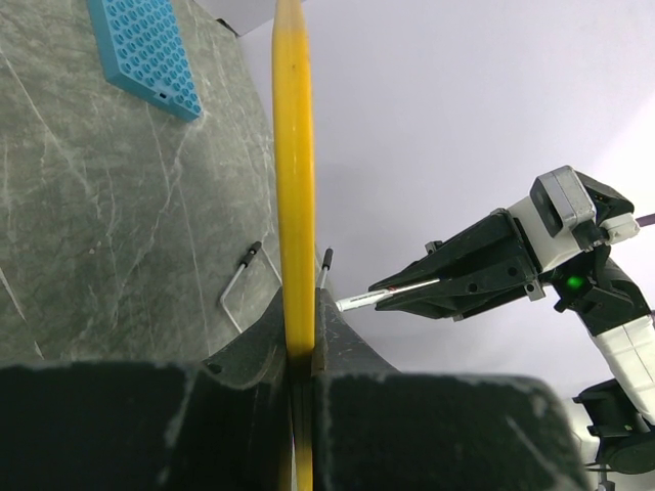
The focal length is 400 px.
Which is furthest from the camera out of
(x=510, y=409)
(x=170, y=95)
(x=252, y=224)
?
(x=252, y=224)

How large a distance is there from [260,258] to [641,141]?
68.5cm

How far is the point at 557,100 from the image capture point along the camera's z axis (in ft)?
2.320

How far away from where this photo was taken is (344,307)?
0.326m

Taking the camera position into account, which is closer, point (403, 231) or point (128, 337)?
point (128, 337)

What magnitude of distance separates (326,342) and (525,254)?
0.893 feet

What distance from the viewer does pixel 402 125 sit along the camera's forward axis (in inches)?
30.41

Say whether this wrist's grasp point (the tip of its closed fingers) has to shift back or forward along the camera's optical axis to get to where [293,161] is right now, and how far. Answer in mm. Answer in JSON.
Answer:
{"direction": "back", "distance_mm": 77}

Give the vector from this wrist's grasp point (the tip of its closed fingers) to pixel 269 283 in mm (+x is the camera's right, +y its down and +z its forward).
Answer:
(-73, 32, 413)

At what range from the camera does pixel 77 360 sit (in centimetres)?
26.4

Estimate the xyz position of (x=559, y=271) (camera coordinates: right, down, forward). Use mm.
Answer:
(224, 23, 382)

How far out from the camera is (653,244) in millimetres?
701

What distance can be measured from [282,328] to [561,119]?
79.1cm

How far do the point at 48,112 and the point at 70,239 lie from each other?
0.105 meters

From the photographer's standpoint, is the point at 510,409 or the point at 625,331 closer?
the point at 510,409

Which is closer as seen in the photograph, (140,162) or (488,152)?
(140,162)

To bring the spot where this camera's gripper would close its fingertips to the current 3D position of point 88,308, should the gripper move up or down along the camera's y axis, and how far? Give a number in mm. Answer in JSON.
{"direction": "down", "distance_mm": 26}

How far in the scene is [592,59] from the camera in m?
0.683

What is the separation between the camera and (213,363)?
0.252ft

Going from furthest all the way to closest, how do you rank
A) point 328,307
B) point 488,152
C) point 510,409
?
point 488,152 > point 328,307 > point 510,409

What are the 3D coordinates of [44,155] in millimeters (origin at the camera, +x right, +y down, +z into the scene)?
(-207, -68, 291)

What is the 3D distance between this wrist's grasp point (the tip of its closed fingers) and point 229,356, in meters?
0.070

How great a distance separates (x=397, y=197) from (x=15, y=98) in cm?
63.3

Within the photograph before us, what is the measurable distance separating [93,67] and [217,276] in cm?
23.6

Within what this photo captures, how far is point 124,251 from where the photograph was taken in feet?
1.094

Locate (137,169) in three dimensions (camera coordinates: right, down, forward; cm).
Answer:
(-18.0, -7.6, 38.1)

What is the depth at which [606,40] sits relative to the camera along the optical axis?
67.4cm
